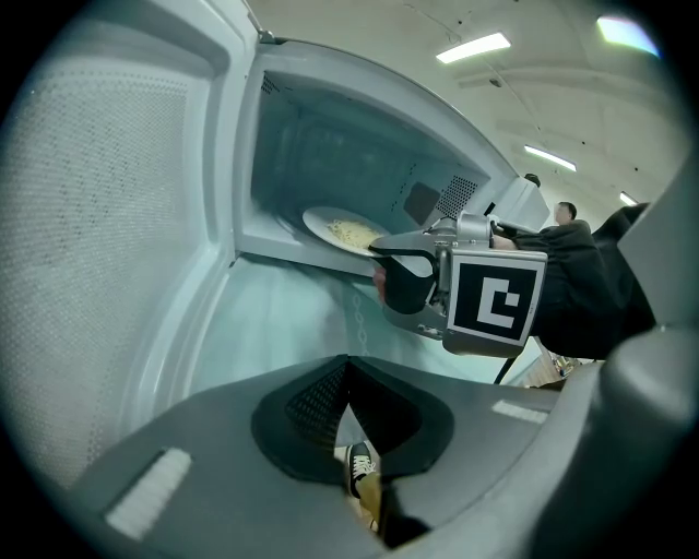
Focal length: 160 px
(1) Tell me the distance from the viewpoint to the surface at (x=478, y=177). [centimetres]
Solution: It's 17.3 centimetres away.
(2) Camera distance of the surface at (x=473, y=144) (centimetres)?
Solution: 13.0 centimetres, roughly.
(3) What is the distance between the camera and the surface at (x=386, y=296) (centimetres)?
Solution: Approximately 17.5 centimetres.
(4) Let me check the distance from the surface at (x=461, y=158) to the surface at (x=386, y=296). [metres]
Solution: approx 0.202 metres
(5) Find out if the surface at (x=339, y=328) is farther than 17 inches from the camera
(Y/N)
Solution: N.
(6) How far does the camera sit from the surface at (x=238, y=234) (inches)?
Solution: Close to 7.3 inches.
